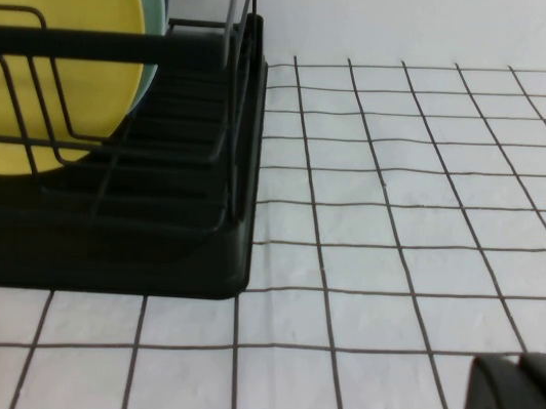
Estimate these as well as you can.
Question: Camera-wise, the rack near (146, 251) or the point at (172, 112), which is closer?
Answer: The rack near (146, 251).

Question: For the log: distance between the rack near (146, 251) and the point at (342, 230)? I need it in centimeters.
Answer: Approx. 13.5 centimetres.

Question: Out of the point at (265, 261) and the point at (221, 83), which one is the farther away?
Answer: The point at (221, 83).

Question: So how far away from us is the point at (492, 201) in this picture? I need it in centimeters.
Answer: Approx. 45.4 centimetres.

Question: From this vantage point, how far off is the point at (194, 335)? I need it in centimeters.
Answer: Approx. 33.8 centimetres.

